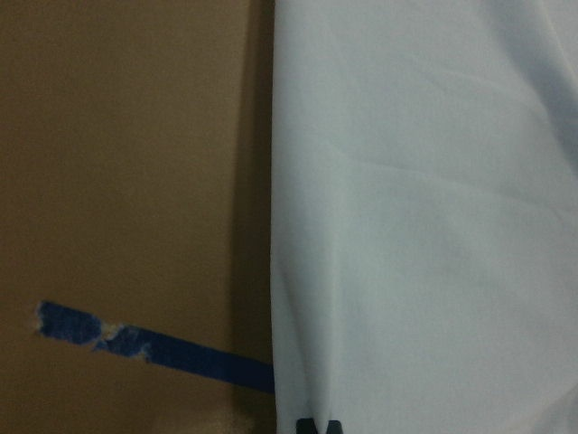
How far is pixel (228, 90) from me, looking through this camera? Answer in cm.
about 16.3 centimeters
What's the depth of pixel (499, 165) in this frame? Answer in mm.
about 233 millimeters
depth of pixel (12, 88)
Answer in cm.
about 13.2 centimeters
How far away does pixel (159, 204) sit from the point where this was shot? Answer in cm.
about 15.1 centimeters
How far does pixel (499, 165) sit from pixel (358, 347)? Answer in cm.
about 13.1 centimeters
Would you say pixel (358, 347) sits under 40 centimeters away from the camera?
yes
